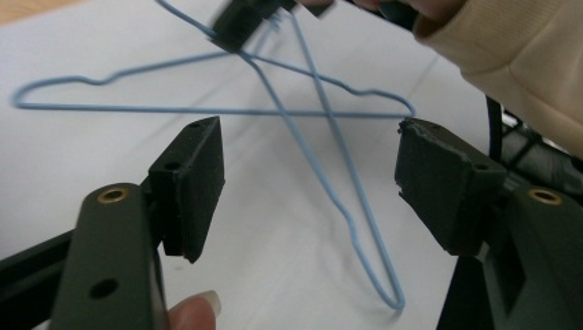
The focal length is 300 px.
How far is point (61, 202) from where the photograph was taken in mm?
218

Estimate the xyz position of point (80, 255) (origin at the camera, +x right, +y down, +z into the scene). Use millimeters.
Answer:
(-40, 17, 57)

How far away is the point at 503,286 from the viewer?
0.230 ft

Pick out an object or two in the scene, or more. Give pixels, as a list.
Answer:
- hangers (344, 186)

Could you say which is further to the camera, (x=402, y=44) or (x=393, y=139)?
(x=402, y=44)

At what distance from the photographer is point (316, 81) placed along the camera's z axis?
13.75 inches

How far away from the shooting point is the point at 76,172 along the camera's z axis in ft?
0.77

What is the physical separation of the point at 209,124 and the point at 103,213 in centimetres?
4.7

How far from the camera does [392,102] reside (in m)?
0.35

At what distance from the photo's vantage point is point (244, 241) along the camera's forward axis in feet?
0.74

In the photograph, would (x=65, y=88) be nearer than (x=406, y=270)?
No

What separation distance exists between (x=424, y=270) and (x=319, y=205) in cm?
9.7

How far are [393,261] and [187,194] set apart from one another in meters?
0.20

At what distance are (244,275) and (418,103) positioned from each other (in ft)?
0.92

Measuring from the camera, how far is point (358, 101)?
343 mm

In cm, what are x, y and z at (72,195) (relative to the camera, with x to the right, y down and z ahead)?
(-16.5, 2.3, 22.3)

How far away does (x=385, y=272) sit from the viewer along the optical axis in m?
0.23

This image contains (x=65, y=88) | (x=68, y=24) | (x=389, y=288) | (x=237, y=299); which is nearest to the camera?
(x=237, y=299)
